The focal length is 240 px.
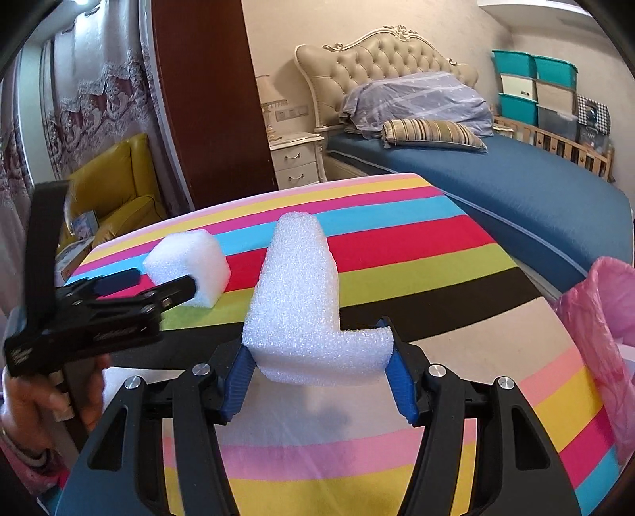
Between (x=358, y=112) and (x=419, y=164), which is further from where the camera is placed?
(x=358, y=112)

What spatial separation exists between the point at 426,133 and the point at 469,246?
1.060 metres

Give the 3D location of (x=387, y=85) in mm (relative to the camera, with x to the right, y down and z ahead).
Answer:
(446, -1157, 1245)

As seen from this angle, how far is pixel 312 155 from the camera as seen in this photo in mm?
1533

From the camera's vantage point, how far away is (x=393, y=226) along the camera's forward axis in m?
0.282

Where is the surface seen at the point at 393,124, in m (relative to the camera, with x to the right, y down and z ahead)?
(0.388, -0.728, 1.104)

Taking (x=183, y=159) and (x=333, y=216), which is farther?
(x=183, y=159)

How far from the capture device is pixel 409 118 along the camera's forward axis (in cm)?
129.3

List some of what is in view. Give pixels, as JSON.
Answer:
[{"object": "pink trash bag", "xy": [607, 330]}]

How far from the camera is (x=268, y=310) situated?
0.356ft

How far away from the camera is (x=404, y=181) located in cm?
39.0

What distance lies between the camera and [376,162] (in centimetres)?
120.9

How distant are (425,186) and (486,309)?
0.869ft

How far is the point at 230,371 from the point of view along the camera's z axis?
2.97 inches

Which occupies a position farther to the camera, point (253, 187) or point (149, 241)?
point (253, 187)

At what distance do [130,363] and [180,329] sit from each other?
0.226ft

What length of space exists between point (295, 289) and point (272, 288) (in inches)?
0.48

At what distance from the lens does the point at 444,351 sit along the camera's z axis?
149mm
